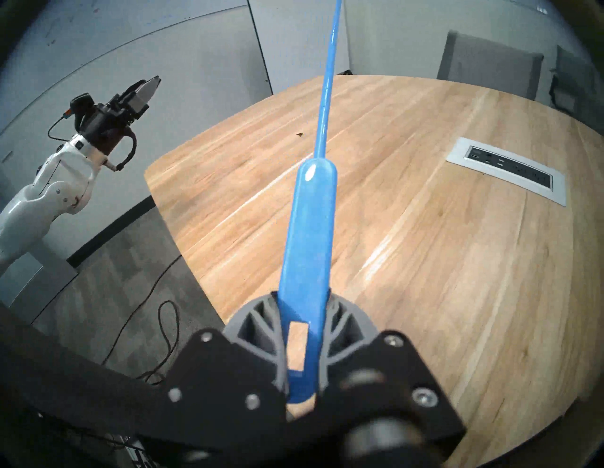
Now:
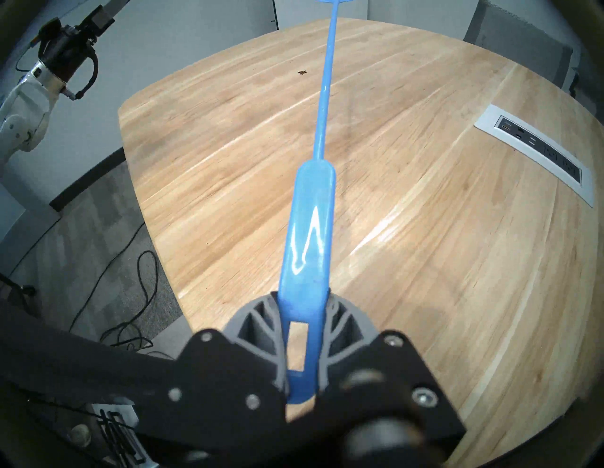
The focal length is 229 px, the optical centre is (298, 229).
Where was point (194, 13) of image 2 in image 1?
[194, 78]
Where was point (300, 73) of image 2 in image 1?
[299, 135]
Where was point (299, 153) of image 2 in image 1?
hidden
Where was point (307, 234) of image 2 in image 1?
moved
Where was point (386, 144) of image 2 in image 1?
[374, 188]
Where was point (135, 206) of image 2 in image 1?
[153, 258]
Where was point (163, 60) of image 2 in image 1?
[171, 123]
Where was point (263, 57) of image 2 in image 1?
[265, 123]
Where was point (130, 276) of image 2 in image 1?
[151, 326]
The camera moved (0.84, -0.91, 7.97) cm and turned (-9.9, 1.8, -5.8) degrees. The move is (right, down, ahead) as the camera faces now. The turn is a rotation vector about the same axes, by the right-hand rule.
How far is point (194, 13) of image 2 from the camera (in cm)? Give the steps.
In image 1: (194, 78)
Lens distortion: too large to triangulate
Depth by eye ≈ 138.2 cm
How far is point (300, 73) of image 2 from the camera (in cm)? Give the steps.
In image 1: (299, 135)
Lens distortion: too large to triangulate
Depth by eye ≈ 48.7 cm
